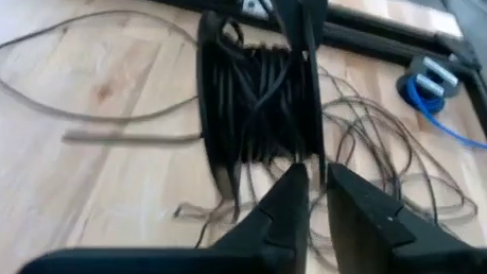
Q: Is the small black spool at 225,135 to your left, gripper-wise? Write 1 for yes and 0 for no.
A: 1
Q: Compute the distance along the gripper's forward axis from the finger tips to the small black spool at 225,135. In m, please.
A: 0.013 m
